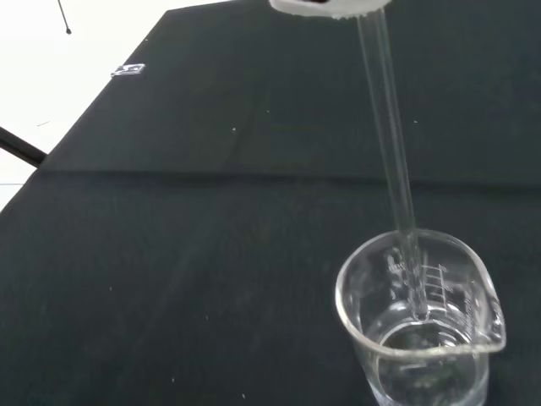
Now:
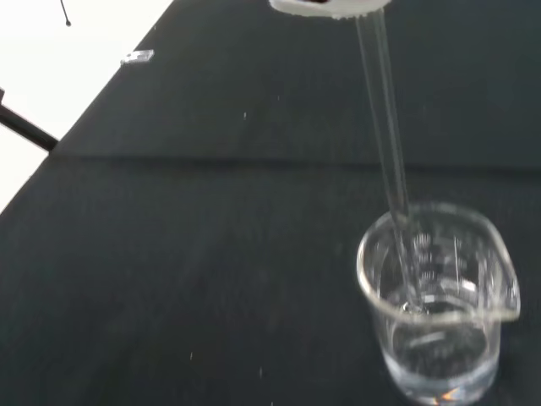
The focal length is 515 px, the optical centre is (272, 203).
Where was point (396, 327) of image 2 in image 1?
[380, 358]
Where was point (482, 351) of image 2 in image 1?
[468, 381]
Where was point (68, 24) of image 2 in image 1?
[69, 31]
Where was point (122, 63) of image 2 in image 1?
[113, 75]
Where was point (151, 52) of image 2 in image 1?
[142, 64]
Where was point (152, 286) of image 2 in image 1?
[137, 307]
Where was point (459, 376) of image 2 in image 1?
out of view
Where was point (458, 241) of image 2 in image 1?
[443, 266]
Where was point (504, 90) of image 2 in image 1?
[495, 103]
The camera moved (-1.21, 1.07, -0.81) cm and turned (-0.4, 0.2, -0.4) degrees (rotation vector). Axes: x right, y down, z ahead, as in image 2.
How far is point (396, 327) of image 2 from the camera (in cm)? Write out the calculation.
In image 1: (380, 358)
Lens distortion: small
With the camera's turn undone = (380, 358) rotated by (0.4, -0.2, 0.4) degrees = (377, 355)
Shift in y = 355 - 327 = 28 px
Pixels from centre = 355 - 203 = 152 px
Depth = (focal length · move down - pixels from centre · move ahead) / shift = (515 · 1.07 - 152 · (-0.81)) / 28 = (551.05 - (-123.12)) / 28 = 674.17 / 28 = 24.1 cm
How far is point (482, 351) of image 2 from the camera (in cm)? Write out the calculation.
In image 1: (468, 381)
Lens distortion: small
With the camera's turn undone = (468, 381) rotated by (0.4, -0.2, 0.4) degrees = (464, 378)
Shift in y = 378 - 351 = 27 px
Pixels from centre = 378 - 203 = 175 px
Depth = (focal length · move down - pixels from centre · move ahead) / shift = (515 · 1.07 - 175 · (-0.81)) / 27 = (551.05 - (-141.75)) / 27 = 692.8 / 27 = 25.7 cm
